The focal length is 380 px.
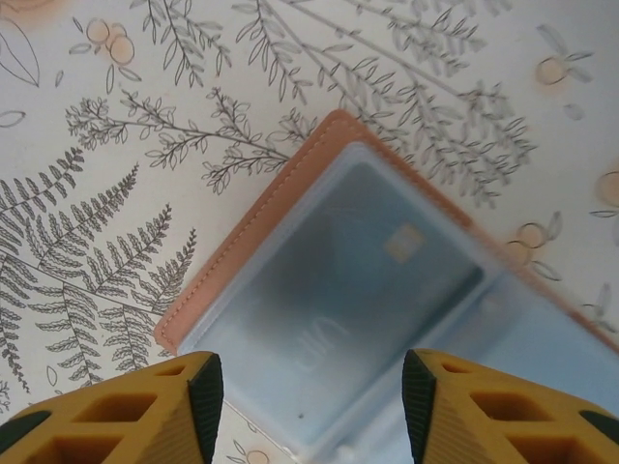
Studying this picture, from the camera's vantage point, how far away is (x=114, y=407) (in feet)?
0.233

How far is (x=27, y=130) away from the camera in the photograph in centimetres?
13.8

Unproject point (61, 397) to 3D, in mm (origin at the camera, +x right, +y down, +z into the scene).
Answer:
(-45, 30, 69)

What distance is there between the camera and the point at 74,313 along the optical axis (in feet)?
0.477

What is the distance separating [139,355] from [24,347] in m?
0.048

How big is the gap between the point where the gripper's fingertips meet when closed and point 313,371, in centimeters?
4.1

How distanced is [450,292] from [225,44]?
11.0cm

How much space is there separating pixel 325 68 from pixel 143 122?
6.6 cm

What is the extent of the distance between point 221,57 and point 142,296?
0.090m

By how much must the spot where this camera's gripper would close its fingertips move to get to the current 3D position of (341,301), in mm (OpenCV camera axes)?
(10, -11, 32)

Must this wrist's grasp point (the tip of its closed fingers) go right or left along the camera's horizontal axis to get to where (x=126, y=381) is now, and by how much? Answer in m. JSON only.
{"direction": "left", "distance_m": 0.037}

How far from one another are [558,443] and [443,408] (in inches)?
0.69

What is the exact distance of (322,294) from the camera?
0.127 m

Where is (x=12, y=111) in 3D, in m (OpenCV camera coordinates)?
(-0.109, -0.044, 0.138)

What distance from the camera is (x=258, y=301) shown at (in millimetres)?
132

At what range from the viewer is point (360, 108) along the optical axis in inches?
4.94

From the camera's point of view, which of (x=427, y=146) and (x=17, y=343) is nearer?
(x=427, y=146)

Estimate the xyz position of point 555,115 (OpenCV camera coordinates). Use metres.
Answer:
(0.078, -0.037, 0.120)

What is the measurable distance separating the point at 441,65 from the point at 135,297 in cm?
13.4

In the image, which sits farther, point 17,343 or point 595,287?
point 17,343

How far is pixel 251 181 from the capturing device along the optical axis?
0.132 meters

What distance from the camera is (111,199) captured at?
13.8cm

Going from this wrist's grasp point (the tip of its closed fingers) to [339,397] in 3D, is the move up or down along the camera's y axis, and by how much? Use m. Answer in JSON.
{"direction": "down", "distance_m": 0.023}

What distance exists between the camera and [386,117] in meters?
0.125

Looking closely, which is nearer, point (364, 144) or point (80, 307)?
point (364, 144)
